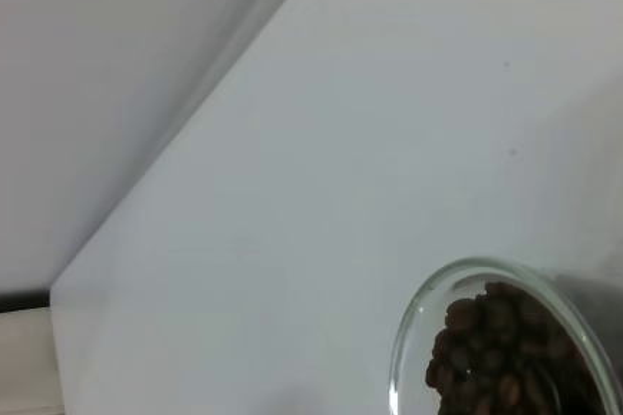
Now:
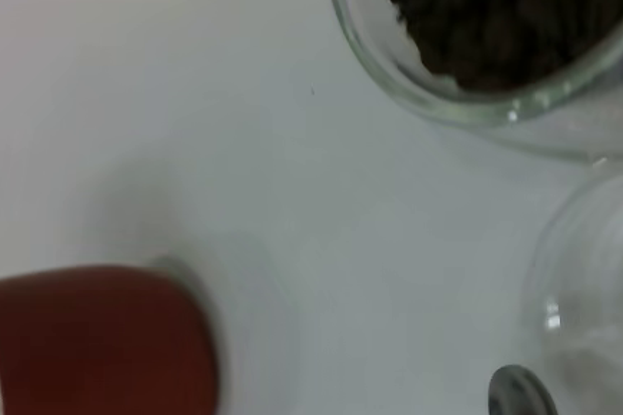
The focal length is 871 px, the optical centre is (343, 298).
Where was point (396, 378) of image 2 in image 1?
out of view
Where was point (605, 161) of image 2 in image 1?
out of view
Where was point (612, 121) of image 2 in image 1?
out of view
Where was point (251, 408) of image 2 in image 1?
out of view
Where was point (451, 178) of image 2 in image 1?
out of view
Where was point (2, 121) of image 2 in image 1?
[193, 319]
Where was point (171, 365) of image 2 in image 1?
out of view
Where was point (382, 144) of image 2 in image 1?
out of view
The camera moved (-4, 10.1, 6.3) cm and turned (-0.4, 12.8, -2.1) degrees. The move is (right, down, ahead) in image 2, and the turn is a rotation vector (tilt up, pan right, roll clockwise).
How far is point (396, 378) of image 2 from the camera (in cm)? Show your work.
Match in image 1: out of view, so can't triangulate
Estimated depth ≈ 27.5 cm
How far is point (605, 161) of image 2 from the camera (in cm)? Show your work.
Match in image 1: out of view, so can't triangulate
Estimated depth ≈ 22.0 cm
